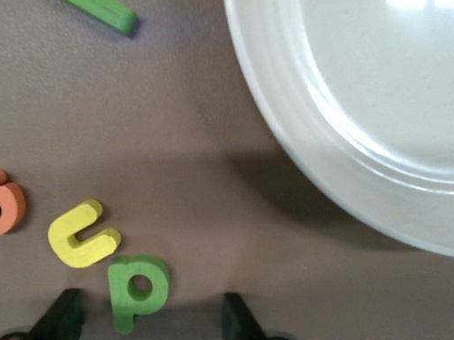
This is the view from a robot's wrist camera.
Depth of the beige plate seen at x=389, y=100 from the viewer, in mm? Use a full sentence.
The distance from the camera to the beige plate seen at x=389, y=100 is 123 millimeters.
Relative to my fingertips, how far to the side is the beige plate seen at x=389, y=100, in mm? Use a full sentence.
The arm's lateral step to align the jaws with the beige plate seen at x=389, y=100 is 87 millimeters to the right.
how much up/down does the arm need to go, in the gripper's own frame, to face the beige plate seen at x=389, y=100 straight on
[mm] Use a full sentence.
In the gripper's frame, the beige plate seen at x=389, y=100 sits relative to its pointing line, up or down, at 93 millimeters up.
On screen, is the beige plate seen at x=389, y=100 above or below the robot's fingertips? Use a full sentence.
In the picture, the beige plate seen at x=389, y=100 is above the robot's fingertips.
